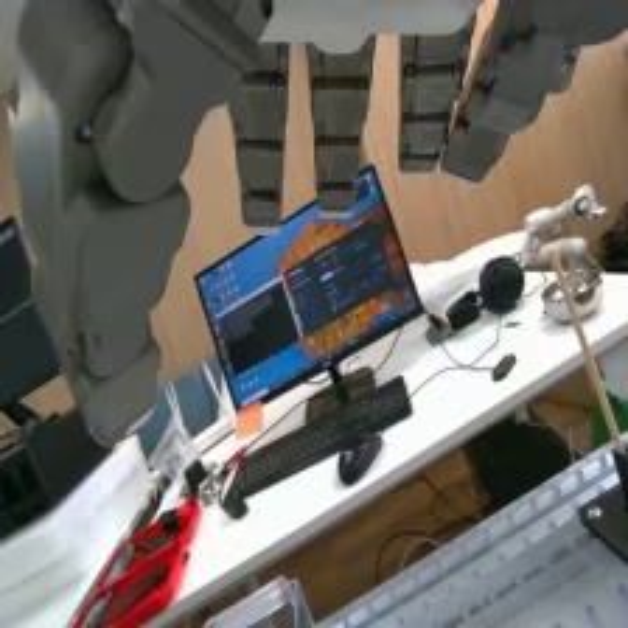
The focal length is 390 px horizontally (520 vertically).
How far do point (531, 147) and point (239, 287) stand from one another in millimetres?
2425

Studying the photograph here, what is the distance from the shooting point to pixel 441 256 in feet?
8.395

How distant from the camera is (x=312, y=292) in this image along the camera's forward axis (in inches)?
40.05

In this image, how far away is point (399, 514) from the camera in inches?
71.54

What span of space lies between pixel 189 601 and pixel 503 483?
70.3 cm

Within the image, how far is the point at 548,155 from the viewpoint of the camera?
2627mm

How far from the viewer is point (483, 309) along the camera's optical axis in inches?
40.76

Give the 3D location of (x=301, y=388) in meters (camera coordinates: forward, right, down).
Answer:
(1.277, -0.055, 0.190)

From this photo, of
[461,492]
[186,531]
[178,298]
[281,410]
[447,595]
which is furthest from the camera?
[178,298]

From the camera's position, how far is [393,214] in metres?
2.518

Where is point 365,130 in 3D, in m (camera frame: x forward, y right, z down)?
(2.476, 0.309, -0.887)

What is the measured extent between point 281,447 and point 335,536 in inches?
47.14

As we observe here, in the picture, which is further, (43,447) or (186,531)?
(43,447)

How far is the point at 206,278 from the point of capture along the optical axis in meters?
1.057

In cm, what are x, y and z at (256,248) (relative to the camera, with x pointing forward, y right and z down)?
(103.6, -16.5, -13.1)

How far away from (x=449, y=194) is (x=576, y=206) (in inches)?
30.58

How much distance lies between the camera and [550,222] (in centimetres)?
247.0

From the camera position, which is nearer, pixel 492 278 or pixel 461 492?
pixel 492 278

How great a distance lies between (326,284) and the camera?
39.84 inches

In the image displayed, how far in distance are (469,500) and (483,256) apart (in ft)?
3.115

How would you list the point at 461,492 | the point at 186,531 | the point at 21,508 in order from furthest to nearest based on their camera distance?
the point at 461,492 > the point at 21,508 > the point at 186,531

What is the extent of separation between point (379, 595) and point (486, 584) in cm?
9.8
